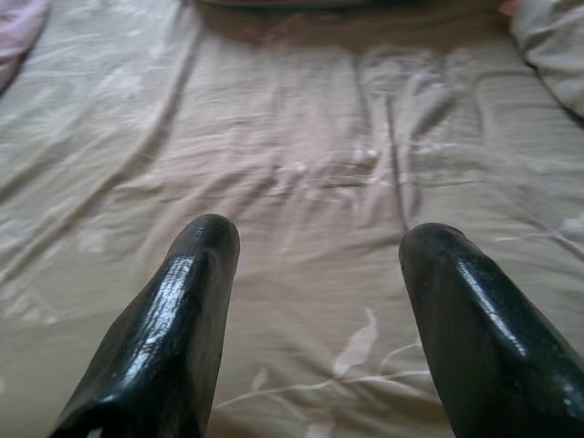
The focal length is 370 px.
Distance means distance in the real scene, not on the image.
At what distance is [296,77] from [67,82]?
35.5 centimetres

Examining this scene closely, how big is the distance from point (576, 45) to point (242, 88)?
17.08 inches

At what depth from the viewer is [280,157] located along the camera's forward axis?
1.463 ft

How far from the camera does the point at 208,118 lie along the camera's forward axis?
19.78 inches

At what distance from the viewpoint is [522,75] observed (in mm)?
526

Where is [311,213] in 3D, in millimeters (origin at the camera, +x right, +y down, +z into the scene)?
(21, -5, 393)

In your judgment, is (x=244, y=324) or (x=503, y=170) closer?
(x=244, y=324)

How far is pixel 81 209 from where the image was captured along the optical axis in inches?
16.29

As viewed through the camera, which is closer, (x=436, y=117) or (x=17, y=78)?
(x=436, y=117)

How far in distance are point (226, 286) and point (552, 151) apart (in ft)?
1.60

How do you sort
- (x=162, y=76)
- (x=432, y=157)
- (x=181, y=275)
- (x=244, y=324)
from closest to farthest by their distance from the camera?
(x=181, y=275), (x=244, y=324), (x=432, y=157), (x=162, y=76)

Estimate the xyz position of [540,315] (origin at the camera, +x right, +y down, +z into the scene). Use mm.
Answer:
(43, 17, 63)

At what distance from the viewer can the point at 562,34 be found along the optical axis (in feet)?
1.52

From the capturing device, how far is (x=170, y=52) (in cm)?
60.9

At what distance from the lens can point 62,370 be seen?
0.31 metres

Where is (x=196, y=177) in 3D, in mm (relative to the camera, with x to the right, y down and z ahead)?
(-113, -49, 434)

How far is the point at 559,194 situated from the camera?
1.290 feet

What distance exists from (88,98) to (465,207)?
0.54 m

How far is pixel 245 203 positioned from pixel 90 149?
23.1 centimetres

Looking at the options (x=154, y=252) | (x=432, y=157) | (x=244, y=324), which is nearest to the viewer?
(x=244, y=324)

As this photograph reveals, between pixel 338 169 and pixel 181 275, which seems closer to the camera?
pixel 181 275

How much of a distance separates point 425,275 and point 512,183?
38.9cm

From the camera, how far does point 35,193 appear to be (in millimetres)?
432
